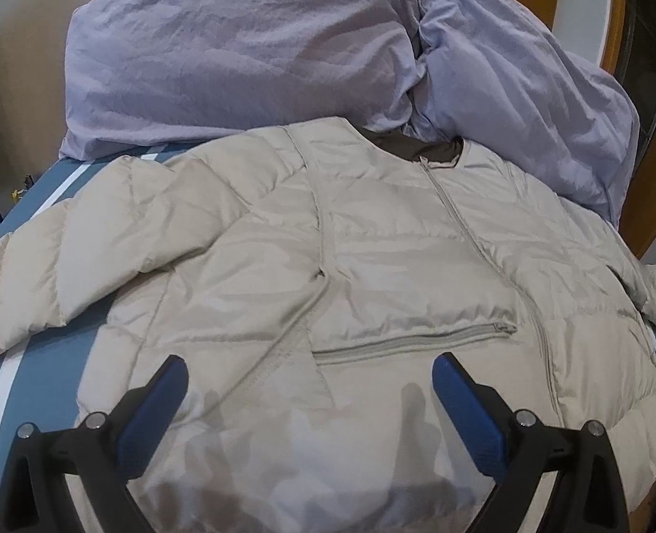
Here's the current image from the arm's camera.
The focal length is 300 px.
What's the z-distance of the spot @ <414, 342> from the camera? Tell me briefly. Depth: 148 millimeters.
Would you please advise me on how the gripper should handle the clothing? Please grip the fabric gently and keep the zips from snagging.
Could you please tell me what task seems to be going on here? Possibly folding or arranging clothing
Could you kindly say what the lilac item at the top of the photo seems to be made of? It seems to be made of soft, wrinkled woven fabric.
